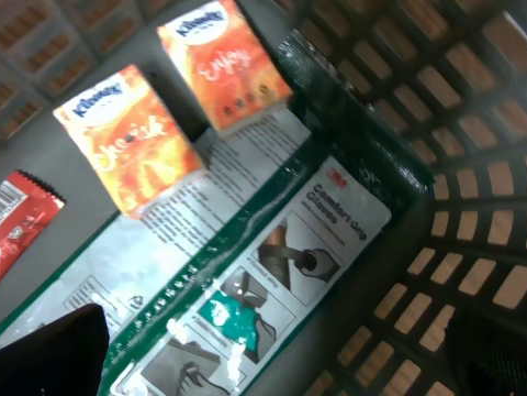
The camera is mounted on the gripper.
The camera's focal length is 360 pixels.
1. Which side of the image, left or right, is farther from the small orange box at [119, 122]?
Right.
2. If only the left half of the picture were kept, would the barcode be cropped out?
No.
